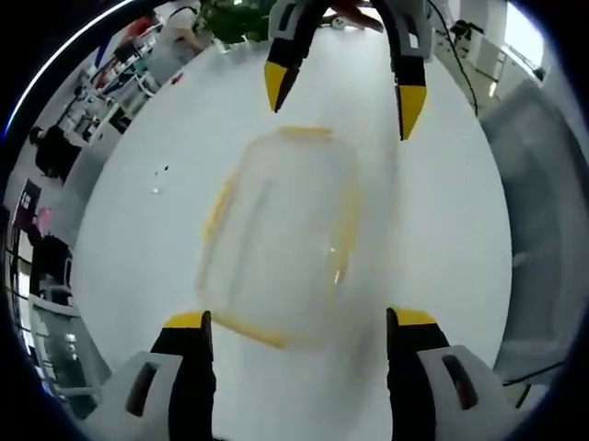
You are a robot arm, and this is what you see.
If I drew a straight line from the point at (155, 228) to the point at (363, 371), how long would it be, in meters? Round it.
I get 0.35 m.
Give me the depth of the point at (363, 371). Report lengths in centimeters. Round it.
The point at (363, 371) sits about 14 cm away.
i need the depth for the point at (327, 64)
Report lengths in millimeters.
That's 338 mm.
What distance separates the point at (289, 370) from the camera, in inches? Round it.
Somewhere near 6 in.
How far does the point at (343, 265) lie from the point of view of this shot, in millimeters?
Looks like 189 mm.
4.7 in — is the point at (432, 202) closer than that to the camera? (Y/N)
N
